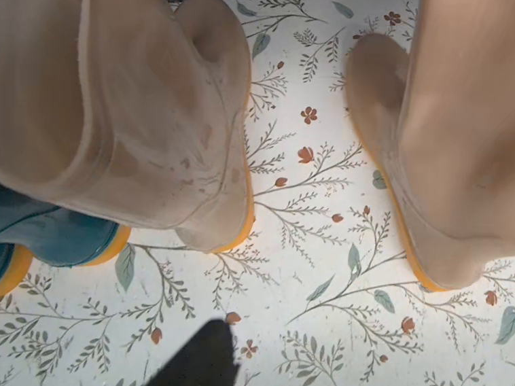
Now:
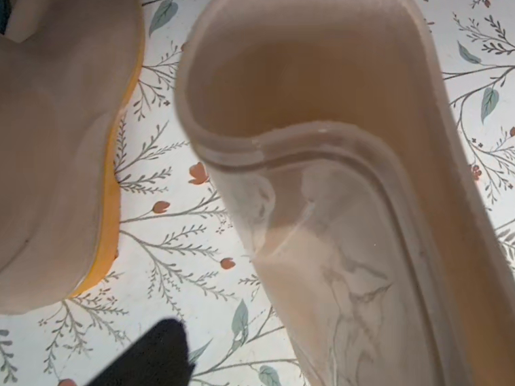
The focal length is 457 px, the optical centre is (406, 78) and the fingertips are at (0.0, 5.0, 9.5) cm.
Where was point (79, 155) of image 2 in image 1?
[233, 135]
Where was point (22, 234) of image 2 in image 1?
[219, 176]
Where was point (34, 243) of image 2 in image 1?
[223, 185]
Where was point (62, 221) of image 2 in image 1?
[234, 177]
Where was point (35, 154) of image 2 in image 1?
[217, 125]
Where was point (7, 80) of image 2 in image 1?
[201, 71]
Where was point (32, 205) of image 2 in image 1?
[220, 158]
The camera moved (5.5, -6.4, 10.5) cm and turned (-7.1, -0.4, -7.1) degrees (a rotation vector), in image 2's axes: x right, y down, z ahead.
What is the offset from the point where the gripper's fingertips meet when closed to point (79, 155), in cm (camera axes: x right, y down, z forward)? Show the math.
Match in image 1: (233, 135)
Lens distortion: small
Corrected for the turn = (233, 135) rotated by (7.1, 0.4, 7.1) degrees = (235, 57)
Parallax in x = 235 - 79 = 156 px
Pixels from centre = 235 - 406 = -171 px
Depth = (focal length * move right - pixels from centre * move ahead) / parallax = (457 * 5.5 - (-171) * 10.5) / 156 = (2513.5 - (-1795.5)) / 156 = 4309 / 156 = 27.6 cm
Right of the camera ~ -19.8 cm
Down from the camera ~ 4.4 cm
Offset = (right, down, depth) - fingertips = (-19.8, 4.4, 27.6) - (0.0, 5.0, 9.5) = (-19.8, -0.6, 18.1) cm
Between the fingers? no
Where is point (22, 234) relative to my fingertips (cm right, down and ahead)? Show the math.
Match in image 1: (219, 176)
Lens distortion: small
Corrected for the turn = (219, 176) rotated by (7.1, 0.4, 7.1) degrees = (219, 95)
Parallax in x = 219 - 22 = 197 px
Pixels from centre = 219 - 406 = -187 px
Depth = (focal length * move right - pixels from centre * move ahead) / parallax = (457 * 5.5 - (-187) * 10.5) / 197 = (2513.5 - (-1963.5)) / 197 = 4477 / 197 = 22.7 cm
Right of the camera ~ -19.1 cm
Down from the camera ~ 7.3 cm
Offset = (right, down, depth) - fingertips = (-19.1, 7.3, 22.7) - (0.0, 5.0, 9.5) = (-19.1, 2.3, 13.2) cm
Between the fingers? no
